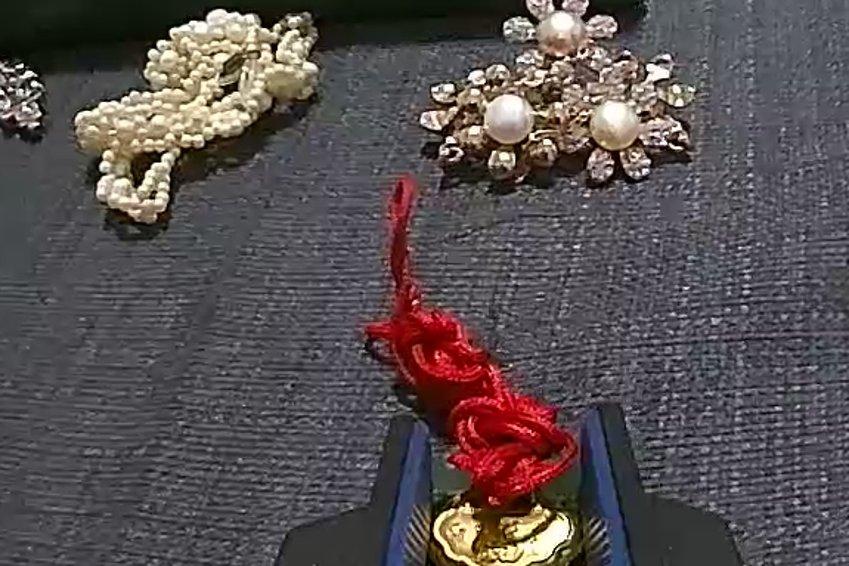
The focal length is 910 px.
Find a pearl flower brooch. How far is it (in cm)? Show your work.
Position in the image: (560, 110)
Edges: (431, 88), (693, 88)
Size in pixels = 693 - 431 = 262 px
Physical size ≈ 5.3 cm
Depth = focal length × physical size / size in pixels = 910 × 5.3 / 262 = 18.4 cm
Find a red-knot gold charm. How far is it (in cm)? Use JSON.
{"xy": [495, 472], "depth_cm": 12.1}
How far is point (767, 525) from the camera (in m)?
0.12
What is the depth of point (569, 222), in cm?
16.6
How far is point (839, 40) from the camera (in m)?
0.20
